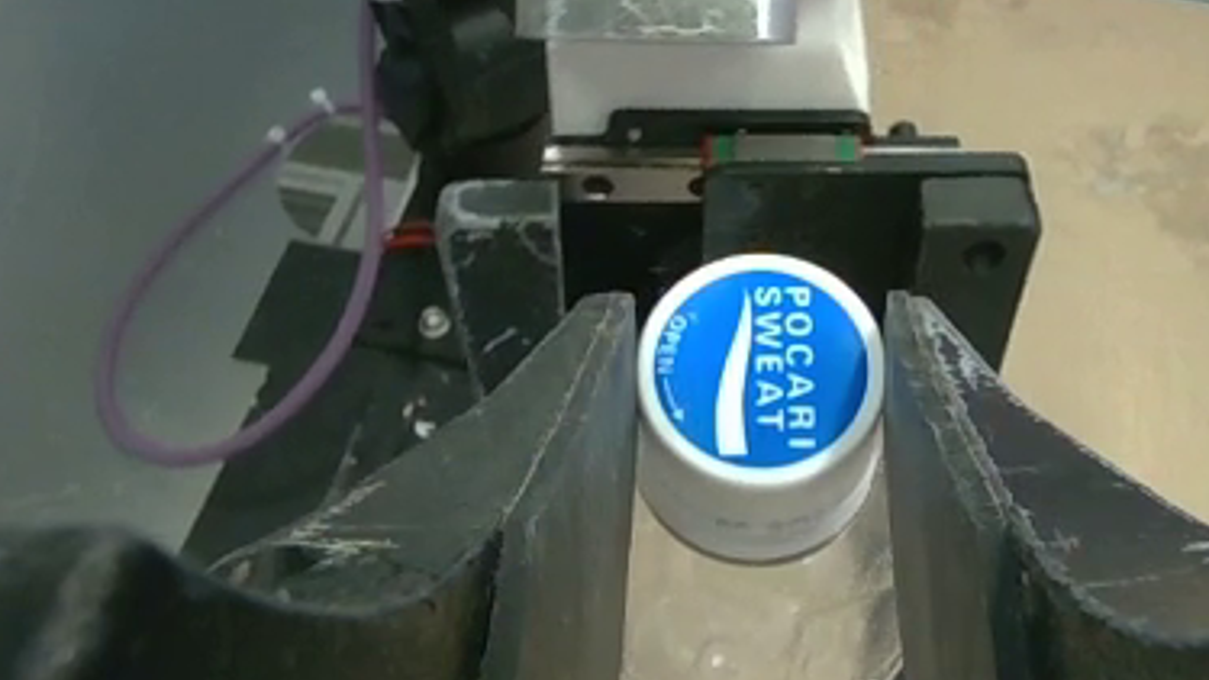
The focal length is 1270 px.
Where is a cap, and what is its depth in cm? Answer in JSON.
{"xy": [762, 362], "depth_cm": 13.9}
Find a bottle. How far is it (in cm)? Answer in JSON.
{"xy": [756, 504], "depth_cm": 13.5}
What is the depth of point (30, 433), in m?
0.517
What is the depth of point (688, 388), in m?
0.137
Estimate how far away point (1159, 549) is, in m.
0.075
